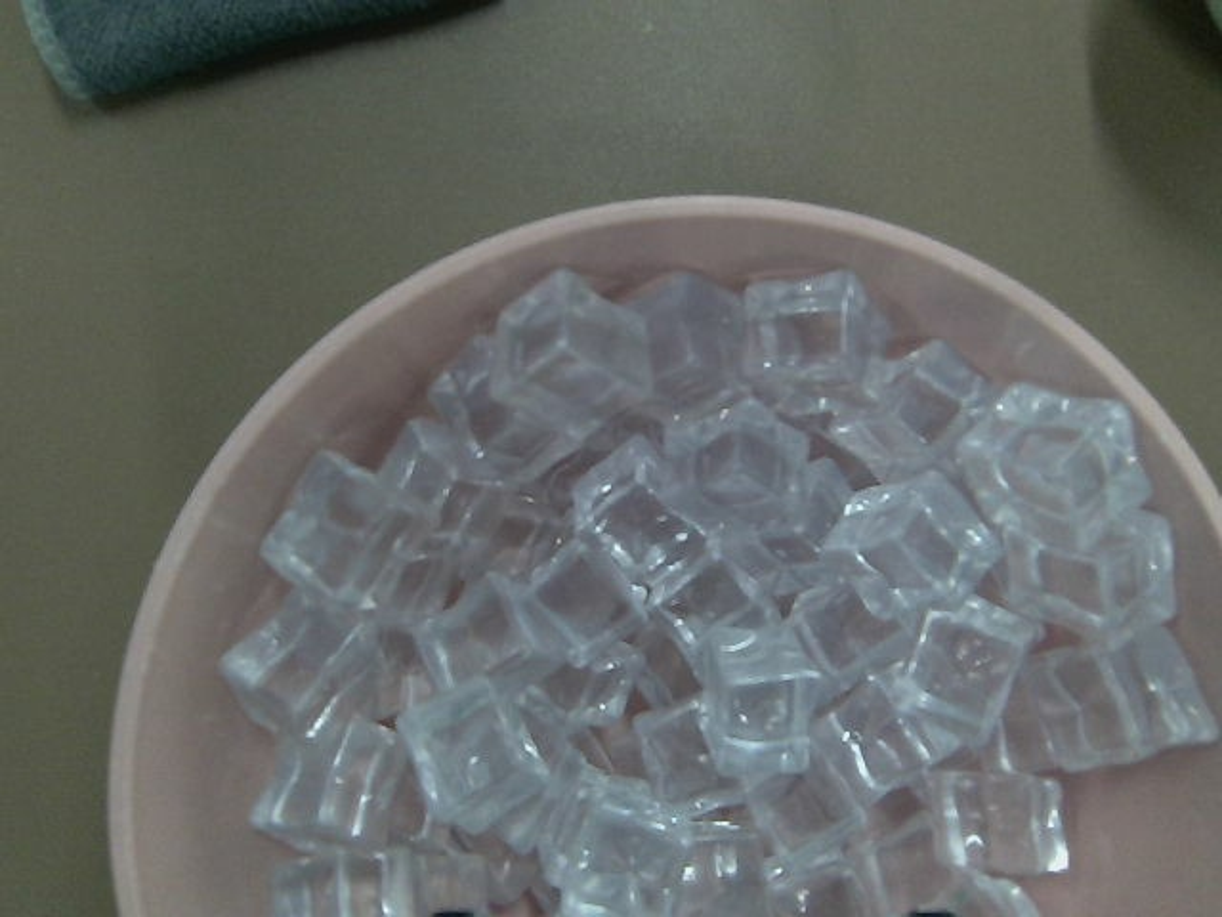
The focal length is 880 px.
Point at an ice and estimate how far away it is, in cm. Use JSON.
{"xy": [1051, 467], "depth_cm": 16.3}
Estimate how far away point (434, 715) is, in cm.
18.0
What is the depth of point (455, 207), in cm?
24.5
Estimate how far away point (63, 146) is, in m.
0.238
